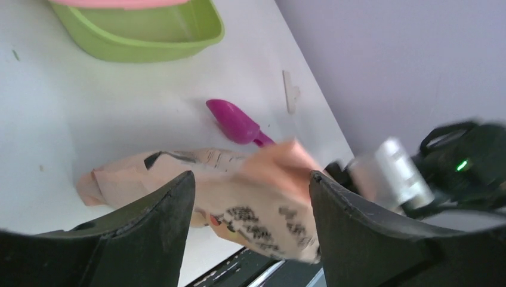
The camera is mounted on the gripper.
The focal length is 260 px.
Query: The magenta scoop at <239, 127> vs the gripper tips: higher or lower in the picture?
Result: Higher
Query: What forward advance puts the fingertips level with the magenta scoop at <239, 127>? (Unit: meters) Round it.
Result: ~0.24 meters
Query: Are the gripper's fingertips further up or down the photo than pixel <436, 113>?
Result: Down
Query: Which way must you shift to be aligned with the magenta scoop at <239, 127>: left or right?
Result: Left
